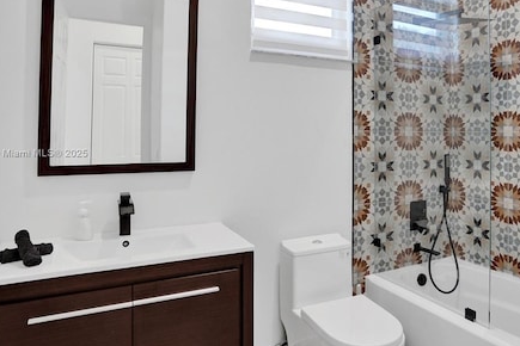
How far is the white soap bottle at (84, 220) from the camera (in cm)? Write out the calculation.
Edge pixels: (84, 200), (84, 240)
True size ≈ 16.6 cm
Size in the image = 240 - 200 = 40 px
Focal length ≈ 410 px
Distance = focal length * true size / size in the image = 410 * 16.6 / 40 = 170.2 cm
